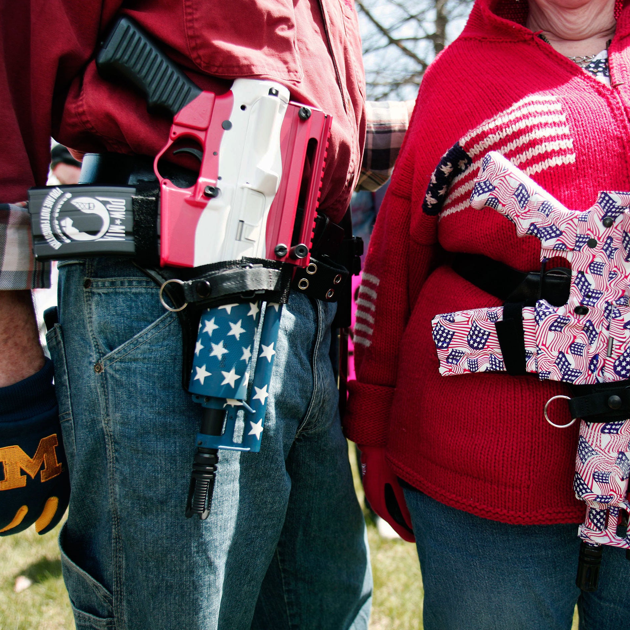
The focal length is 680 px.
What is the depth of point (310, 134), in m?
0.839
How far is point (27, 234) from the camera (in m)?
0.764
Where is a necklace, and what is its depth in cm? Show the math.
Location: (574, 58)
Edge pixels: (538, 35), (592, 60)
Size in pixels = √((592 − 538)² + (60 − 35)²) = 60 px
Real size ≈ 8.3 cm
Distance from the camera = focal length × real size / size in pixels = 680 × 8.3 / 60 = 94.1 cm
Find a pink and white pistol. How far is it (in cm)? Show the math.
Location: (592, 337)
Edge pixels: (578, 212), (596, 587)
Size in pixels = √((596 − 578)² + (587 − 212)²) = 375 px
Real size ≈ 44.6 cm
Distance from the camera = focal length × real size / size in pixels = 680 × 44.6 / 375 = 80.9 cm
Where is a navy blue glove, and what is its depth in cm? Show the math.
Location: (15, 459)
Edge pixels: (4, 534), (47, 361)
Size in pixels = √((47 − 4)² + (534 − 361)²) = 178 px
Real size ≈ 20.6 cm
Distance from the camera = focal length × real size / size in pixels = 680 × 20.6 / 178 = 78.7 cm
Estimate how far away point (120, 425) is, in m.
0.764
